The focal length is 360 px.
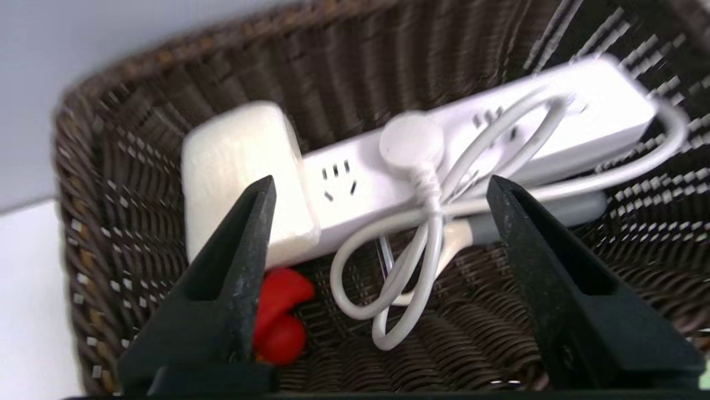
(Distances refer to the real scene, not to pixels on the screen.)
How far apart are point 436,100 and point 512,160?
10.2cm

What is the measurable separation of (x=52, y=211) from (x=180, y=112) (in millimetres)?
157

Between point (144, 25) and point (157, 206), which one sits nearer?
point (144, 25)

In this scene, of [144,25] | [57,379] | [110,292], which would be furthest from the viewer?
[57,379]

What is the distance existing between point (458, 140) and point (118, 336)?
17.1 cm

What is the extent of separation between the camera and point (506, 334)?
16.3 cm

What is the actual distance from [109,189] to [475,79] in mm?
229

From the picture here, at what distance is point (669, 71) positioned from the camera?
0.176 m

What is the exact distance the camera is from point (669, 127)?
17.4 centimetres

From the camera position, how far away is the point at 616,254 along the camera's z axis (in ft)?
0.676

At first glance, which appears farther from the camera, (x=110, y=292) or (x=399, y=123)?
(x=399, y=123)

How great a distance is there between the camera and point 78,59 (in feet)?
0.556

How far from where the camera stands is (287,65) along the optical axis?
187 millimetres

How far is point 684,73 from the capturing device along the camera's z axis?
6.69 inches

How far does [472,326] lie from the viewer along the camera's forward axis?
183 mm

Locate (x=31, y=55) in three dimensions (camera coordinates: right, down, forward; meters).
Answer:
(-0.145, -0.064, 0.161)

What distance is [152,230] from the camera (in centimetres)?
17.5

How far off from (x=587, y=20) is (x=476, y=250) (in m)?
0.148

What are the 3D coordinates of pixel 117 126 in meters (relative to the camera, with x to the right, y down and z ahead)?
(-0.113, -0.034, 0.171)

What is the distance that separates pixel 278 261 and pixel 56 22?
5.56 inches

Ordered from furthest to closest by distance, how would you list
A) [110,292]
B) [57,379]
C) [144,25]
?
[57,379]
[144,25]
[110,292]

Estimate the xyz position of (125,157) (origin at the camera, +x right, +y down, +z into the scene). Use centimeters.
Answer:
(-11.0, -2.0, 17.3)

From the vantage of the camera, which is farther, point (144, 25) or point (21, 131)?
point (21, 131)
